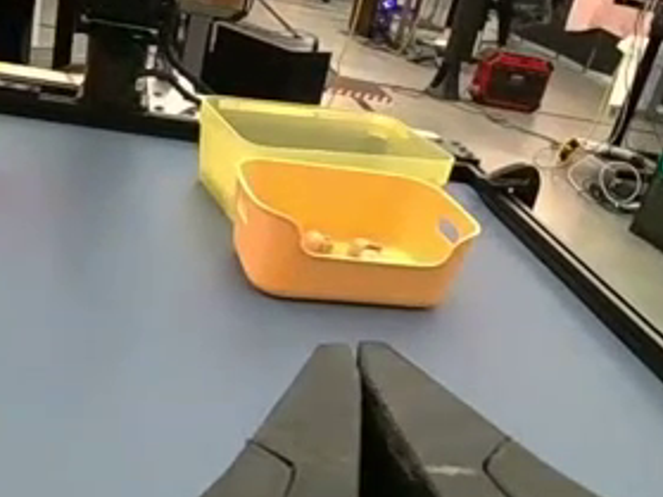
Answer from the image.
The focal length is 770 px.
Give me the difference in range between the spot at 165,391 and the spot at 481,450, the first being farther. No need to be exact.
about 29 cm
Give me the difference in range between the spot at 379,1 and the spot at 184,146, the first being farther. No need to be exact.
about 414 cm
Give me the difference in range between the spot at 360,13 and the spot at 426,317, the first being farther. No need to be exact.
about 426 cm
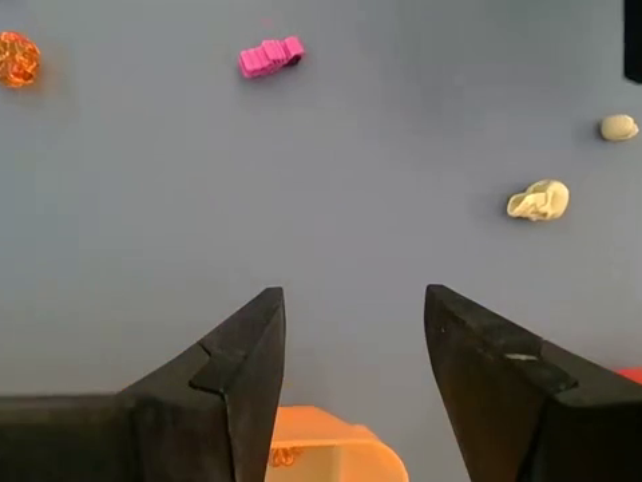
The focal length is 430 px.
Give me the difference in range between the spot at 343,371 and the spot at 264,457, the first being farther. No need to be exact.
about 14 cm
Give me the difference in range between the spot at 448,42 and the spot at 313,346, the first being farther. No need to be exact.
about 4 cm
